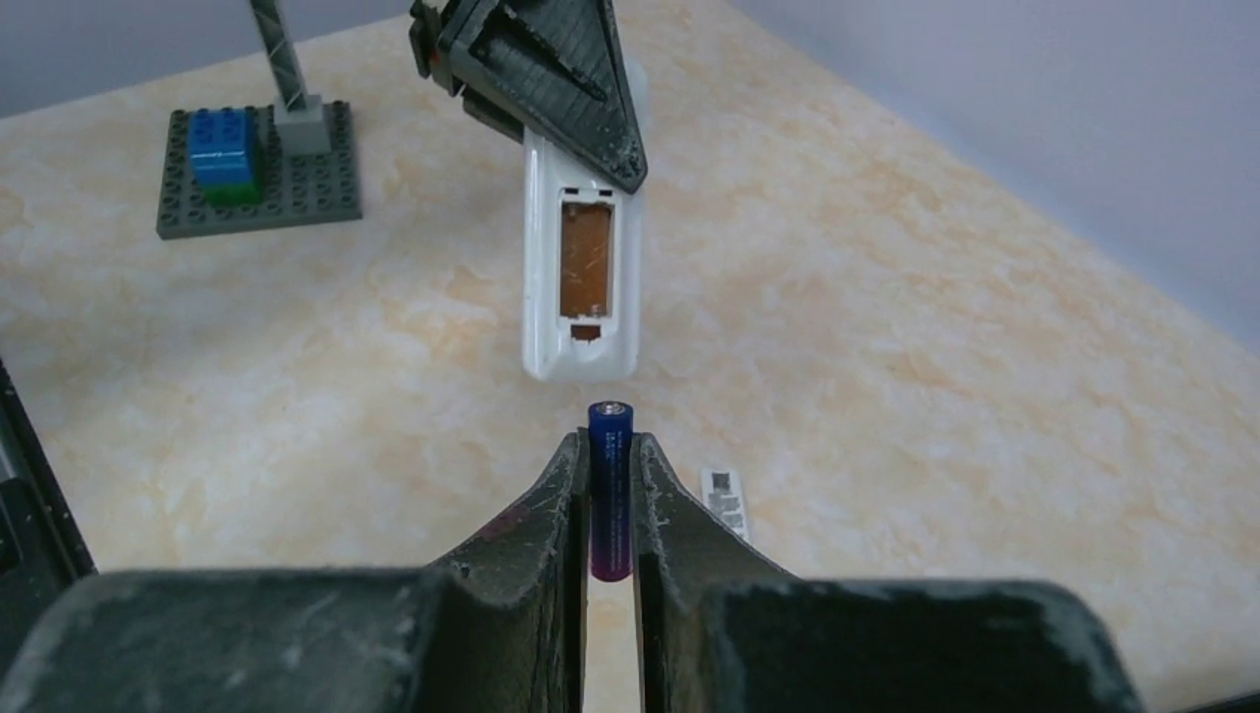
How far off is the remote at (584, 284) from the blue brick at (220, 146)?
They're about 315 millimetres apart.

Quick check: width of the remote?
About 46 millimetres.

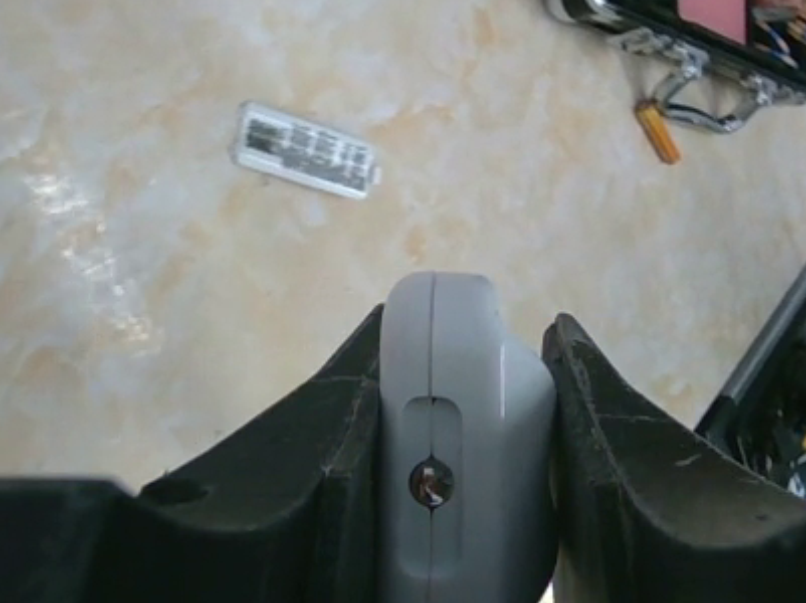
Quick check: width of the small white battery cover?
About 24 millimetres.

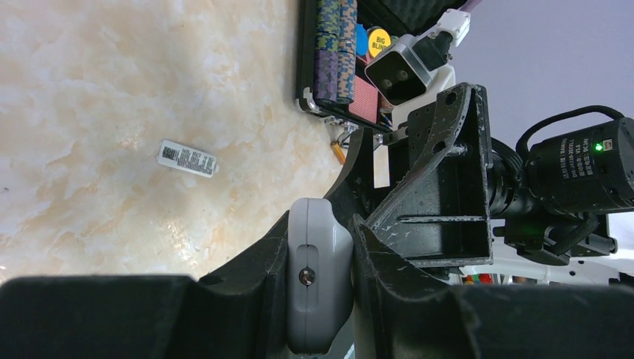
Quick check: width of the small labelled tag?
About 24 millimetres.

